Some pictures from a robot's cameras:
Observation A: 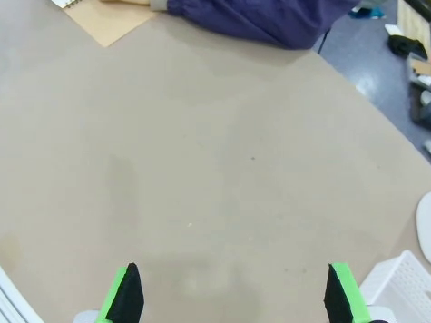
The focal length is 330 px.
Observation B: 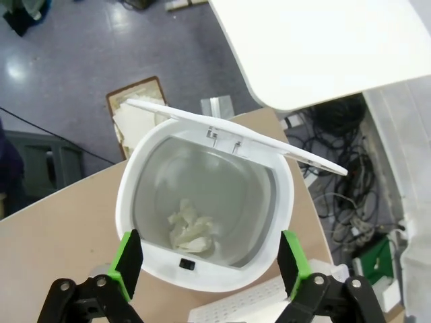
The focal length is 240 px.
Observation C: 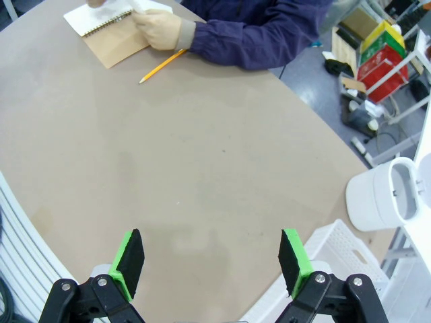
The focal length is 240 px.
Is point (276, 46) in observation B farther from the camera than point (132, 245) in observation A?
No.
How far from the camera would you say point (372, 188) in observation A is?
468 millimetres.
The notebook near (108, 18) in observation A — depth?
515 millimetres.
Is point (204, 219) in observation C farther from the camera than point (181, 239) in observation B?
Yes.
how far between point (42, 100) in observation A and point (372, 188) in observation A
525 millimetres.
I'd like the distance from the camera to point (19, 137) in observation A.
427 millimetres.
